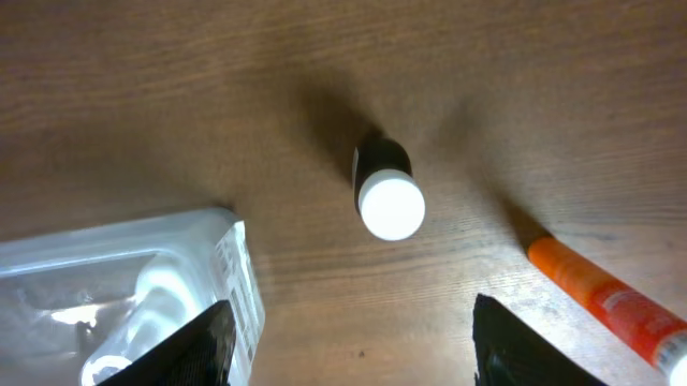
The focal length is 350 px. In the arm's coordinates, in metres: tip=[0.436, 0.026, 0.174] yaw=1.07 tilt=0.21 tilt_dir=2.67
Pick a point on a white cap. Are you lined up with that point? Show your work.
White cap: pixel (390, 196)
Spot straight below the gripper: (343, 185)
Gap right in the image ≈ 0.022 m
Gap up in the image ≈ 0.016 m (measured in the arm's xy plane; from this camera angle, the point appears below the landing spot)
Image right, in the arm's axes = (cos(yaw), sin(yaw)) = (cos(1.07), sin(1.07)) = (0.480, 0.877)
Image up, in the arm's axes = (-sin(yaw), cos(yaw)) = (-0.877, 0.480)
Move = gap right · image right + gap up · image up = 0.022 · (0.480, 0.877) + 0.016 · (-0.877, 0.480) = (-0.003, 0.027) m
Target = tip + move = (0.436, 0.026) + (-0.003, 0.027) = (0.433, 0.053) m
Distance to move = √((-0.003)² + 0.027²) = 0.027 m
Lined up (within 0.02 m)? 0.027 ≥ 0.02, so no
